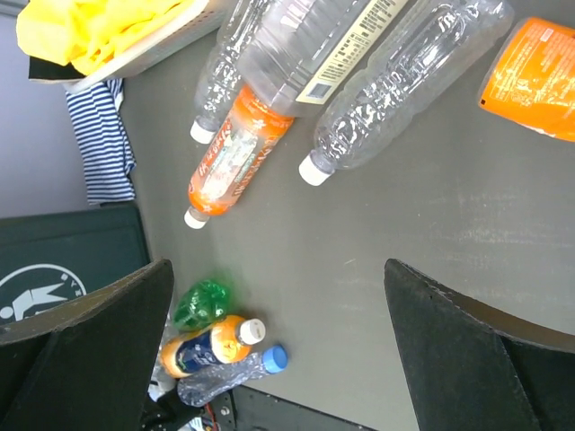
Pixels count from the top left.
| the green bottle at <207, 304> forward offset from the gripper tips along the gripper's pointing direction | 6 inches. |
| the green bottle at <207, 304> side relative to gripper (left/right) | Left. |
